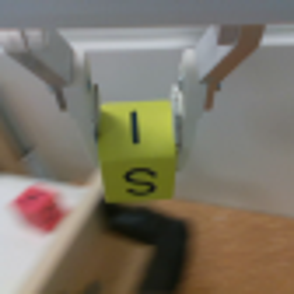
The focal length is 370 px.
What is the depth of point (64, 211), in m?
0.374
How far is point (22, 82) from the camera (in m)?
0.429
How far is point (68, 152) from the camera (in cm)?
48.8
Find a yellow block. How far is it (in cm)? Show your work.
Position in the image: (138, 152)
Edge pixels: (99, 152), (173, 152)
Apparent span = 173 - 99 = 74 px
Physical span: about 3.7 cm
Depth = focal length * physical span / apparent span = 370 * 3.7 / 74 = 18.5 cm
